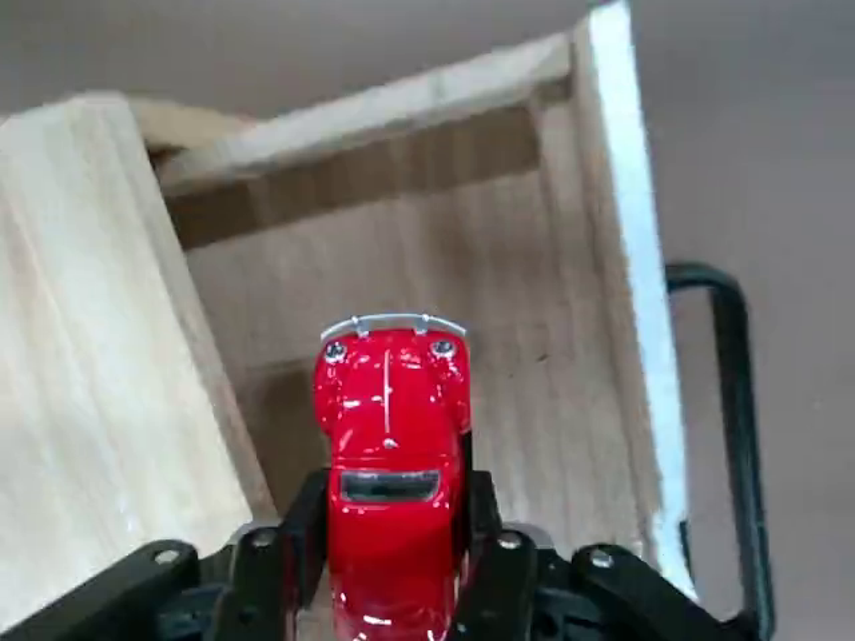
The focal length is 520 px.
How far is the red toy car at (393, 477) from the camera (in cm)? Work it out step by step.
Physical size: about 3.3 cm
Edges: (330, 477), (464, 477)
Size in the image = 464 - 330 = 134 px
Distance = focal length * physical size / size in the image = 520 * 3.3 / 134 = 12.8 cm
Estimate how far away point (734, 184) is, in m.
0.295
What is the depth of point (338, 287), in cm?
22.5
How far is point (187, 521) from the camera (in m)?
0.156
